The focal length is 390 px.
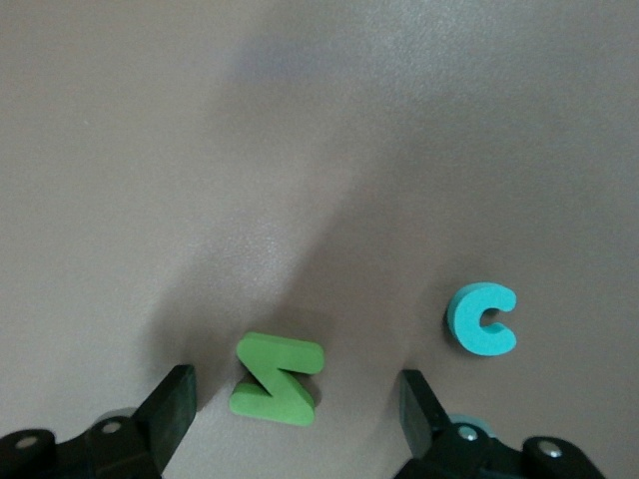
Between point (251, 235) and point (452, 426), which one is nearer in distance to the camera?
point (452, 426)

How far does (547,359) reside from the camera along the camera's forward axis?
14.3cm

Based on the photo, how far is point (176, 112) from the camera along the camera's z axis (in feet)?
0.46

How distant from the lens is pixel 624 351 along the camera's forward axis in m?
0.14

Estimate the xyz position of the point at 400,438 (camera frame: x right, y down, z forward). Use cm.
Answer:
(3.0, 7.5, 14.8)

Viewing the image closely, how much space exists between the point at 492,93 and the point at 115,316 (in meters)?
0.16

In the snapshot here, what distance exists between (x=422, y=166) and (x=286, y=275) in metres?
0.06

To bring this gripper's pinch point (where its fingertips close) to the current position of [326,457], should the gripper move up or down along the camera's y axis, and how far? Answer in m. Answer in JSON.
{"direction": "down", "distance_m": 0.021}

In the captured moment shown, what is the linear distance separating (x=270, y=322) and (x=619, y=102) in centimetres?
14.7

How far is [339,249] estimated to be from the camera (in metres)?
0.14

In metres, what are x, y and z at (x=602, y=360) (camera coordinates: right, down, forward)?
(0.104, 0.043, 0.142)

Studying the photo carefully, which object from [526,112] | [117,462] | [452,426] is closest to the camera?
[117,462]

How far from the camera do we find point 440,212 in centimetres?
14.0

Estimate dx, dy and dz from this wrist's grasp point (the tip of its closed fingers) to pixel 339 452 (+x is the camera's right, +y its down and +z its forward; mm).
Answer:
(17, 19, -15)

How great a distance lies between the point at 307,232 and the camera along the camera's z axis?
14.2 cm

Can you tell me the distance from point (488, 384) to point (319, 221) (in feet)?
0.29

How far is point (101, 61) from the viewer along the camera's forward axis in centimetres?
13.9

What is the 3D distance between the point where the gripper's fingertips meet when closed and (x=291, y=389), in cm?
2.5

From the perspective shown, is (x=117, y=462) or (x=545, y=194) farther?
(x=545, y=194)

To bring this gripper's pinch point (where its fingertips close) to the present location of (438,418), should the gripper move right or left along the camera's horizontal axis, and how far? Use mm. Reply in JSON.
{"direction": "right", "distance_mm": 45}

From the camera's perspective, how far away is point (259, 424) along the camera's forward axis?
150 millimetres

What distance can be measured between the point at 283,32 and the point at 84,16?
0.236 ft

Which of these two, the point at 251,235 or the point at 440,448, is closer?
the point at 440,448

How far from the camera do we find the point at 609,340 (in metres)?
0.14

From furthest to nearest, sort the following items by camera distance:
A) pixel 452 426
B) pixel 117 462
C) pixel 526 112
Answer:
1. pixel 526 112
2. pixel 452 426
3. pixel 117 462

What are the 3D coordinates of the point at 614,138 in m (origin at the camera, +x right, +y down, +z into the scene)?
(0.103, -0.037, 0.135)

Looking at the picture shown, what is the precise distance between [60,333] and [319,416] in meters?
0.10
